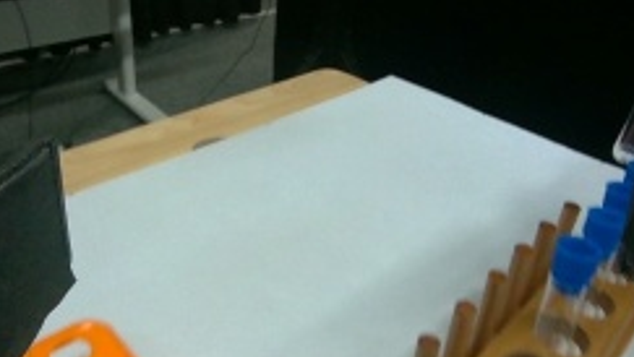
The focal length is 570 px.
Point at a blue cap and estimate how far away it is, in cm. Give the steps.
Pixel: (575, 261)
Edge pixels: (561, 287), (584, 240)
Apparent size = sqrt((584 - 561)^2 + (287 - 240)^2) = 52 px
Physical size: about 2.1 cm
Distance from the camera = focal length * physical size / apparent size = 570 * 2.1 / 52 = 23.0 cm
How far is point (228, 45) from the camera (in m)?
2.52
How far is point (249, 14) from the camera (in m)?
2.82
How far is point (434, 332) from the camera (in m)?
0.34
